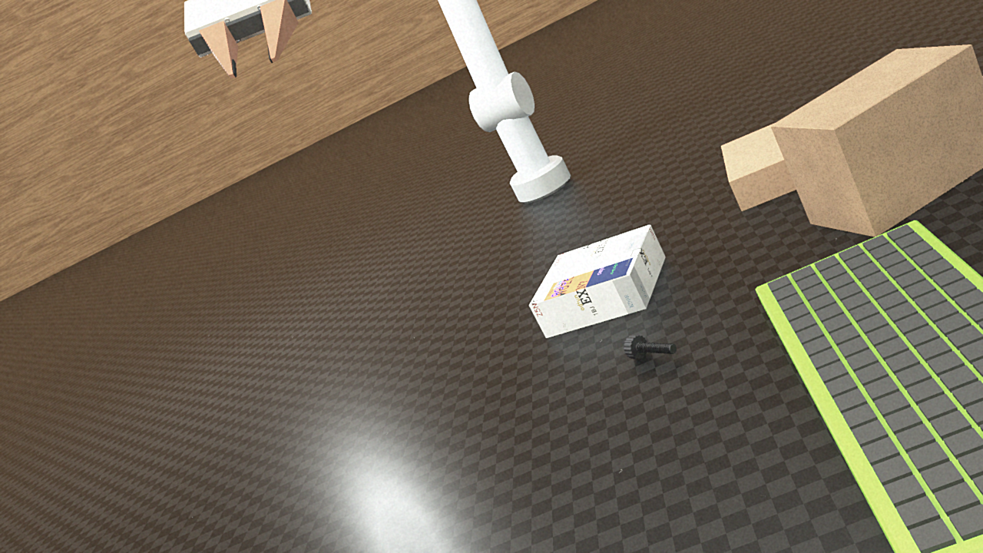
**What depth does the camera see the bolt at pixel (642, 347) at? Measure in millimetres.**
That's 789 mm.

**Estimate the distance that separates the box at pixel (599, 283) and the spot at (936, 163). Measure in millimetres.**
About 290 mm.

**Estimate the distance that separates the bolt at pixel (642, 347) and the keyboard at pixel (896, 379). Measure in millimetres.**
The distance is about 234 mm.

